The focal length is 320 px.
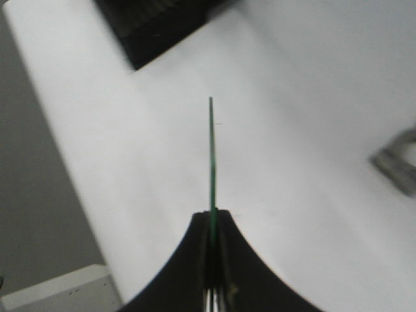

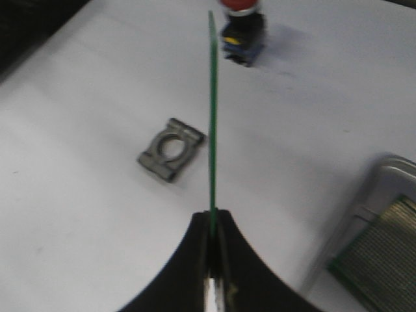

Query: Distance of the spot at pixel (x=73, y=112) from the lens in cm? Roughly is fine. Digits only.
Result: 34
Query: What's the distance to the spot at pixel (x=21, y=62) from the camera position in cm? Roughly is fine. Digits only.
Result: 39
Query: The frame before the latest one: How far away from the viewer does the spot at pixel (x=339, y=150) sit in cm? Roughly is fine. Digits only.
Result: 26
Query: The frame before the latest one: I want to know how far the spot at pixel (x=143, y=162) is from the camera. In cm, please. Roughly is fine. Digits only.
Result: 30
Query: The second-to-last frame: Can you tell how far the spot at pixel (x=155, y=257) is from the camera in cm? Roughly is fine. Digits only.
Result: 26
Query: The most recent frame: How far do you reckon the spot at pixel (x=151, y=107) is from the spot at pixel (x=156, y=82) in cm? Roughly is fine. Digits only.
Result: 3
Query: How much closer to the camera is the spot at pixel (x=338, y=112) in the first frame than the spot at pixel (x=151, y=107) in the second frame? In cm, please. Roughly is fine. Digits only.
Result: 5
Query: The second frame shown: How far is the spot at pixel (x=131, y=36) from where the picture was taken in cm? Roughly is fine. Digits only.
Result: 37
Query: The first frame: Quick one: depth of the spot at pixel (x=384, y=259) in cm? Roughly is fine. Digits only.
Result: 22
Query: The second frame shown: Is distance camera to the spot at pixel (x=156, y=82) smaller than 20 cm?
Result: No.
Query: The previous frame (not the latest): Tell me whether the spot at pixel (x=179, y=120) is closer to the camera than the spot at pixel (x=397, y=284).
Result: No.
